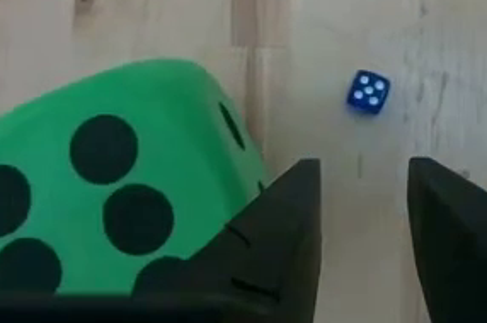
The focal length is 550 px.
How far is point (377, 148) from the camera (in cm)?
21.2
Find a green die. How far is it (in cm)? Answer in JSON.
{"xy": [92, 203], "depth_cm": 13.2}
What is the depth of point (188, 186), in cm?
13.2
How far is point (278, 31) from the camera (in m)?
0.220
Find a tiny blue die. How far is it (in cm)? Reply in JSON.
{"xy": [366, 90], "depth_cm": 20.6}
